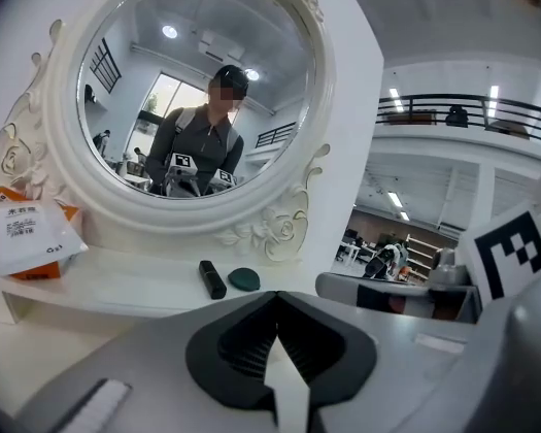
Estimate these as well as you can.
distance between point (222, 326) and the lipstick at (210, 278): 15.5 centimetres
depth order point (409, 162) vs the lipstick at (210, 278) - farther: point (409, 162)
sensor-to-point (301, 255) distance: 40.3 centimetres
camera range to point (408, 174): 234.0 centimetres
point (222, 326) depth from viewpoint: 6.1 centimetres
farther object (point (339, 102) | point (319, 262)): point (319, 262)
point (343, 312) depth estimate: 6.9 centimetres
